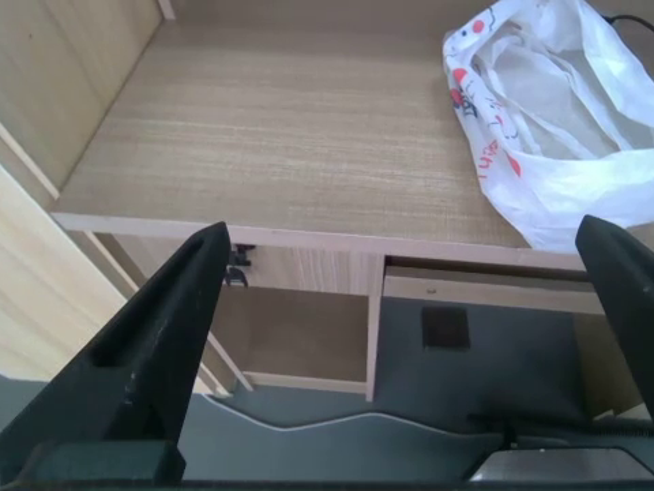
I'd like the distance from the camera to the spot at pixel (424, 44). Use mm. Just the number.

570

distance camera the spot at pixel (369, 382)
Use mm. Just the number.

891

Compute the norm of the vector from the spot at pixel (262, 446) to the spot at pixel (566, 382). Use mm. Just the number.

706

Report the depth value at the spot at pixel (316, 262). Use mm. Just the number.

480

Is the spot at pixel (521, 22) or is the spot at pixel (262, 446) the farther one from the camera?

spot at pixel (262, 446)

